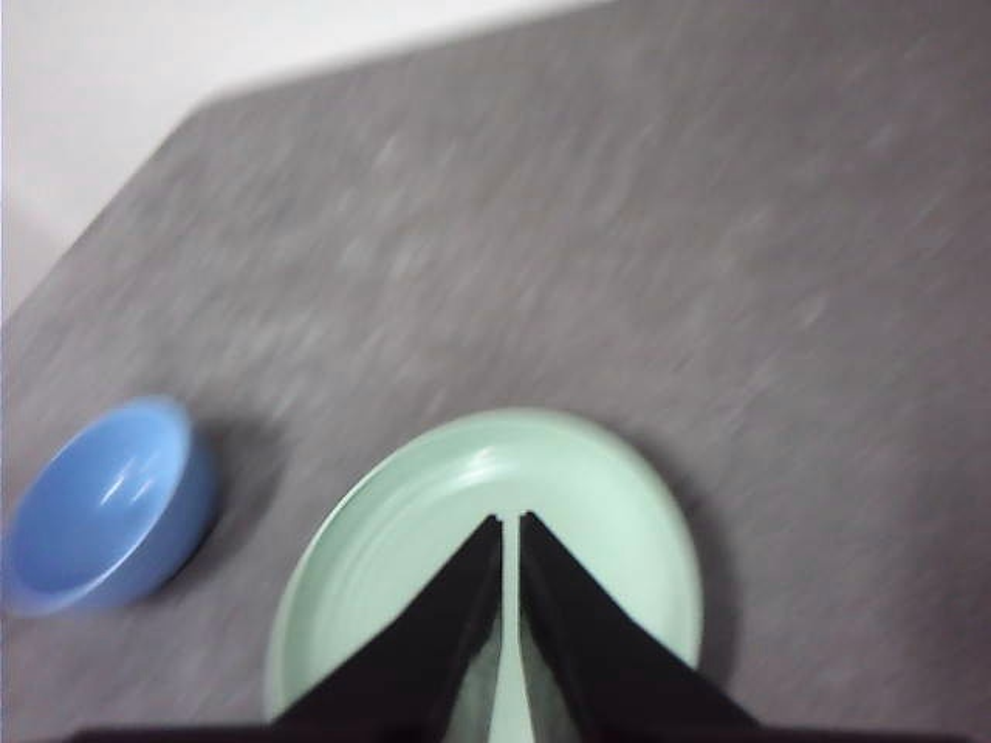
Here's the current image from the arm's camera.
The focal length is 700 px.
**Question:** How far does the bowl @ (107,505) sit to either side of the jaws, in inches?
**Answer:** Roughly 10.5 inches to the left.

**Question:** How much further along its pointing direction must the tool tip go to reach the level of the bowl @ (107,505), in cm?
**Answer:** About 29.9 centimeters, forward only.

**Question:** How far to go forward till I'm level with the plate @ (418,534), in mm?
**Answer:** 202 millimeters along the approach axis.

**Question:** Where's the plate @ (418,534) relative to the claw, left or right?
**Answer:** Confirmed: left.

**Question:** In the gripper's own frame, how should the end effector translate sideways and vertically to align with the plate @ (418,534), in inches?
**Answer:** Shift 1.8 inches to the left and 5.5 inches down.

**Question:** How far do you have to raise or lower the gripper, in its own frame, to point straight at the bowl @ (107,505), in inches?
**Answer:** The up/down offset of the bowl @ (107,505) from the tool axis, in the gripper frame, is 7.1 inches down.

